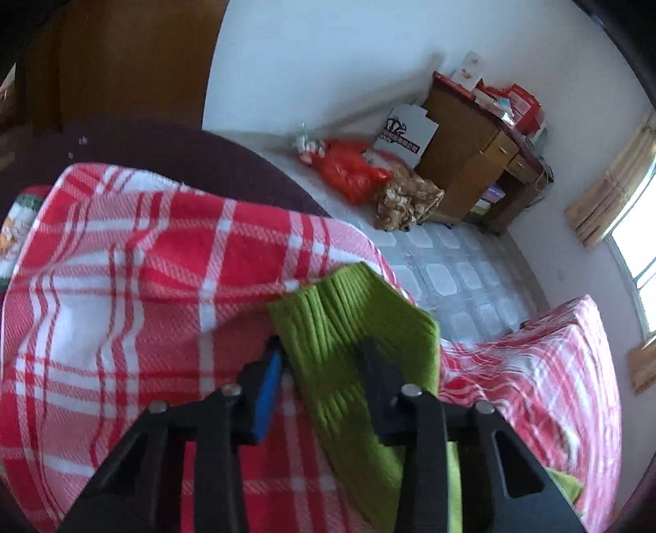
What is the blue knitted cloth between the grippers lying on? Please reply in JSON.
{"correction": "the knitted cloth is green, not blue", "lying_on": "red and white plaid fabric"}

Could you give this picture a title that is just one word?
Laundry

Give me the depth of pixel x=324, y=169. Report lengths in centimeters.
115.2

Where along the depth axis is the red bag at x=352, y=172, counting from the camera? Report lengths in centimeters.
110.4

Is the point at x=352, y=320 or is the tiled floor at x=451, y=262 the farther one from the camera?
tiled floor

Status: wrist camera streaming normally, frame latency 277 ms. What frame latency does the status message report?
The reported frame latency is 277 ms.

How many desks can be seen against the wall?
Just one

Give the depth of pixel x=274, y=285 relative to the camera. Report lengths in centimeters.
11.0

